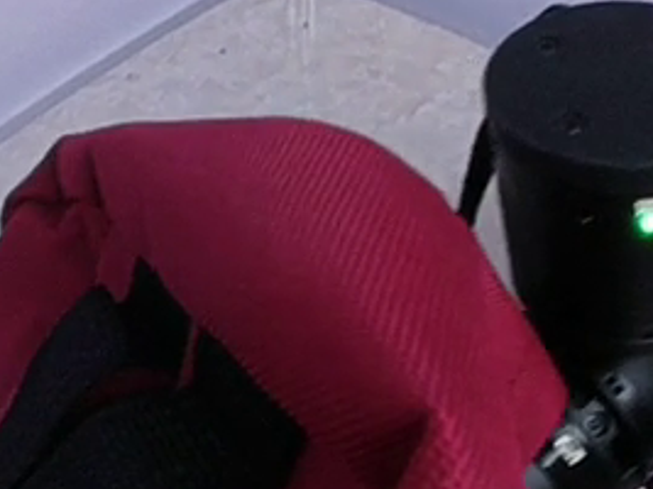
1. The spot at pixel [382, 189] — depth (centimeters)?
It's about 9.6 cm away.
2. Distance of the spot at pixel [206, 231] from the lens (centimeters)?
It's roughly 10.1 cm from the lens.
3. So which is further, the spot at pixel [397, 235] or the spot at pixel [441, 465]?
It would be the spot at pixel [397, 235].
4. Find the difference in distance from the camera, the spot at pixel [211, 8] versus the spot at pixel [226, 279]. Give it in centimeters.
63.0 cm behind.
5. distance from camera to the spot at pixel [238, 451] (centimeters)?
Roughly 10.8 cm from the viewpoint.
